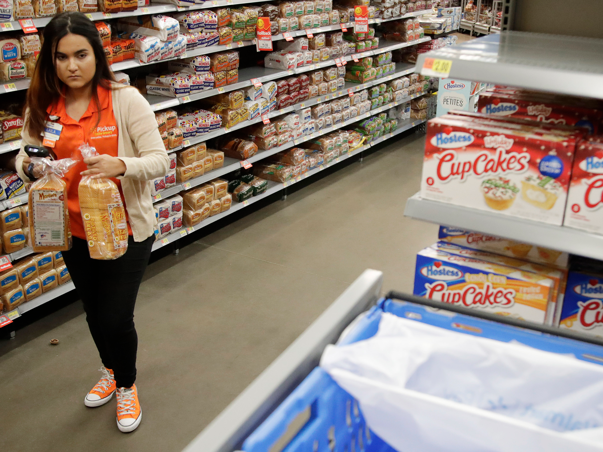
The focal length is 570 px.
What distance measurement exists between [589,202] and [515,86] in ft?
1.13

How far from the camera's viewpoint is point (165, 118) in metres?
3.91

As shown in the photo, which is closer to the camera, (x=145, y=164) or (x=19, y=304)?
(x=145, y=164)

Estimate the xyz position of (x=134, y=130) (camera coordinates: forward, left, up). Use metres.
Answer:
(2.18, 0.64, 0.36)

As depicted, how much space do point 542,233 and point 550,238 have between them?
22 millimetres

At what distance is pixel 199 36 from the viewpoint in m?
4.04

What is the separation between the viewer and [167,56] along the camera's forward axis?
378 centimetres

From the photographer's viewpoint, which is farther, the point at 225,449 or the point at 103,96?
the point at 103,96

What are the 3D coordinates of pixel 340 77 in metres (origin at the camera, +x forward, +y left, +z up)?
(5.94, -0.40, 1.54)

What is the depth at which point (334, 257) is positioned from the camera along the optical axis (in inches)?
172

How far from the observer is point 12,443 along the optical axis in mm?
2576

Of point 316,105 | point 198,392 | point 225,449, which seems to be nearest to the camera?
point 225,449

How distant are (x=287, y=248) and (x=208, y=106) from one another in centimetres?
131

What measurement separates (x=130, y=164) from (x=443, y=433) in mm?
1582

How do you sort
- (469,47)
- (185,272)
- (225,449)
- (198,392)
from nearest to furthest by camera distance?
(225,449) < (469,47) < (198,392) < (185,272)

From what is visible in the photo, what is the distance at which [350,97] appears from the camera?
243 inches

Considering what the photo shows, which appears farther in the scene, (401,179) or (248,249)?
(401,179)

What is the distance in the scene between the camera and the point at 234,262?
4250 mm

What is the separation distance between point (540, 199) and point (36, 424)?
8.06 ft

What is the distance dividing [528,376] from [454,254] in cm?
63

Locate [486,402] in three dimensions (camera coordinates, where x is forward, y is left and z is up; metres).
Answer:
(1.04, -0.34, -0.32)

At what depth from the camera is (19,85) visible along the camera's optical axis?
297 centimetres

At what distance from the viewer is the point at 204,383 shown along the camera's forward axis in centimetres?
297
